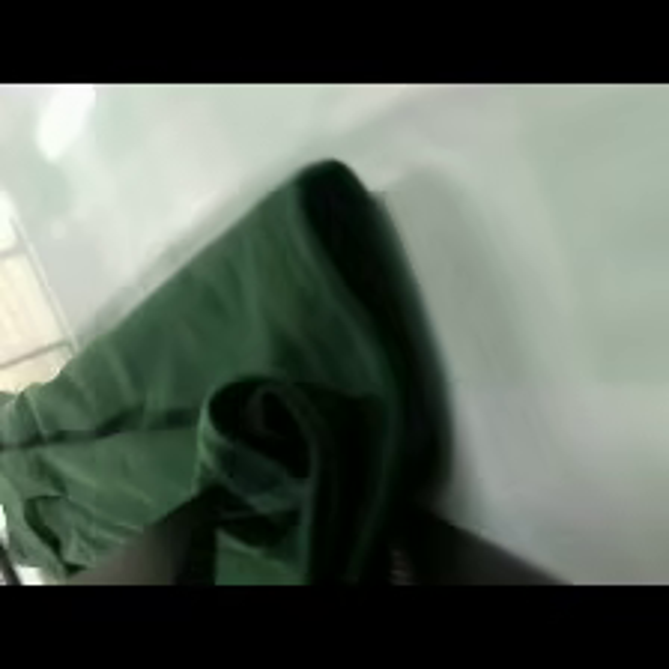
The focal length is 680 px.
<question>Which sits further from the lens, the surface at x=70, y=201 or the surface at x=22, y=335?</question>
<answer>The surface at x=22, y=335.</answer>
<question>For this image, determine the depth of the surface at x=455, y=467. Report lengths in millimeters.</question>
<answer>154 millimeters.</answer>
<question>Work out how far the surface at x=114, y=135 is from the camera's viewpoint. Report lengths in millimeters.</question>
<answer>217 millimeters.</answer>
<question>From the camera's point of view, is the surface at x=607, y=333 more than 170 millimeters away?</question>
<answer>Nope.</answer>
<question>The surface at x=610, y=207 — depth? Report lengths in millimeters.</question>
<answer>102 millimeters.</answer>
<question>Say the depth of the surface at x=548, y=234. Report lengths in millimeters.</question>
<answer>112 millimeters.</answer>
